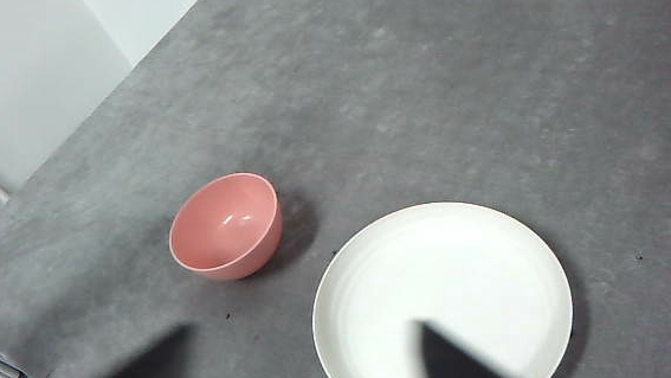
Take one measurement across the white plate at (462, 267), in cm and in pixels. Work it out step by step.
True size: about 20.3 cm
Opposite edges: (320, 361), (559, 264)
Apparent size = sqrt((559 - 320)^2 + (361 - 264)^2) = 258 px
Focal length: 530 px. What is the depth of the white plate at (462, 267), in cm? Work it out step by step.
Distance from the camera = focal length * true size / apparent size = 530 * 20.3 / 258 = 41.7 cm
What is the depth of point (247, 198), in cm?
57.3
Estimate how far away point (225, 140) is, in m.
0.71
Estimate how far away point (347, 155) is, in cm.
60.0
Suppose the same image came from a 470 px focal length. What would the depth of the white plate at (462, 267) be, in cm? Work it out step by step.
Distance from the camera = focal length * true size / apparent size = 470 * 20.3 / 258 = 37.0 cm
